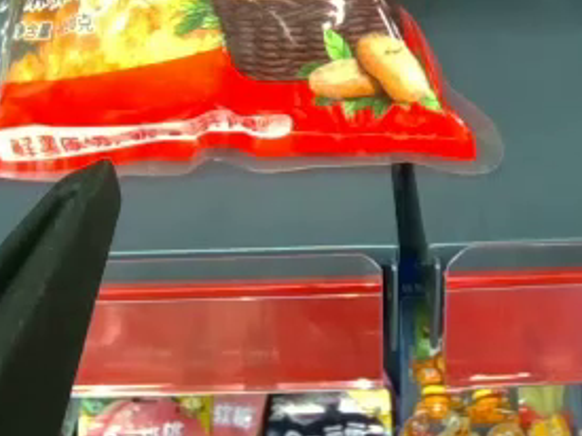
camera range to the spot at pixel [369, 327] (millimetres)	215
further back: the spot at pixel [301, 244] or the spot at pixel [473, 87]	spot at pixel [473, 87]
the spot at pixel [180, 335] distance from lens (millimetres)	220
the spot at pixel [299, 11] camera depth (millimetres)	224
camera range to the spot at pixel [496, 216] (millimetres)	220
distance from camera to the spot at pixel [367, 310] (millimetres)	213
